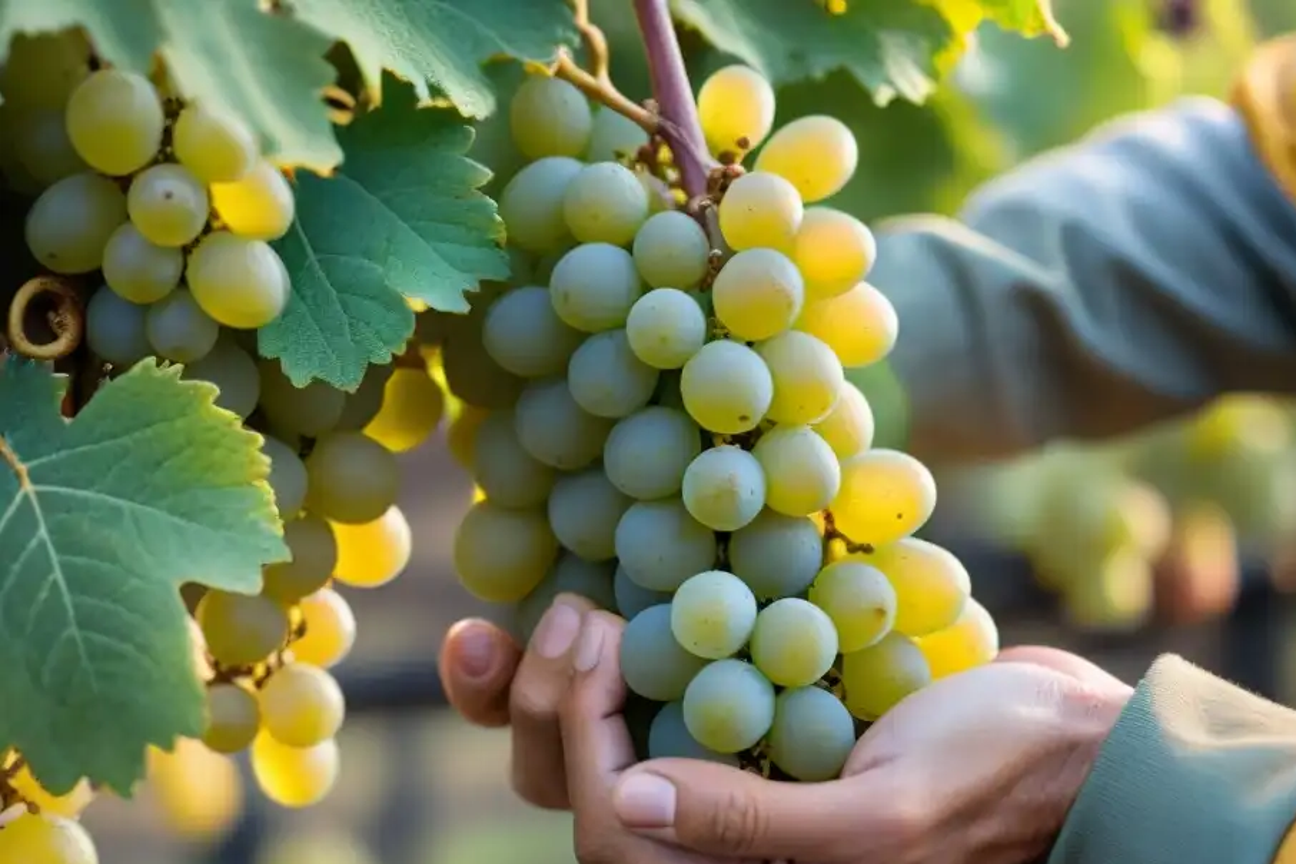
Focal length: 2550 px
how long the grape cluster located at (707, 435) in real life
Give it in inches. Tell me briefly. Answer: 5.7 in, roughly.
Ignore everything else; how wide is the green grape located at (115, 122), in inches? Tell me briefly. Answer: The green grape located at (115, 122): about 0.7 in.
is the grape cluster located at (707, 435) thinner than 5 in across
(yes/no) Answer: Yes.
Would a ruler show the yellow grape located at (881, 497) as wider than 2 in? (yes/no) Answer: No.
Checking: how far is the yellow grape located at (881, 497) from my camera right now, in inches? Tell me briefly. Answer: About 19.9 in from the camera.
